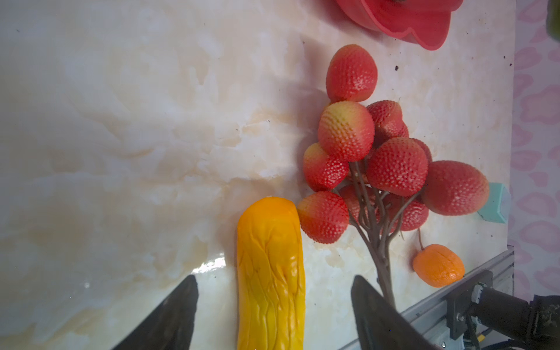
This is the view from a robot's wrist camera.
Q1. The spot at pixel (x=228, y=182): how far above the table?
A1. 0.0 in.

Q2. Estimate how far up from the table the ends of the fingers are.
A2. 2.4 in.

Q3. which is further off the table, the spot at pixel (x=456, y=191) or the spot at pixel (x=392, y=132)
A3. The spot at pixel (x=456, y=191).

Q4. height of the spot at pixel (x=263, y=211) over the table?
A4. 1.2 in.

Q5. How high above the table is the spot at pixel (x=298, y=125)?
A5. 0.0 in.

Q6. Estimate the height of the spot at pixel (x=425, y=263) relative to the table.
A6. 0.8 in.

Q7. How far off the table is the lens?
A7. 5.5 in.

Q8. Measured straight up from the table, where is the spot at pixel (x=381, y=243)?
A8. 2.5 in.

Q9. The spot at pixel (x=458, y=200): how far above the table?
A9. 3.5 in.

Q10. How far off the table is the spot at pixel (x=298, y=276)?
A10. 1.7 in.

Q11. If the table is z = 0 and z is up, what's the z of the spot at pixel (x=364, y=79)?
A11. 2.0 in.

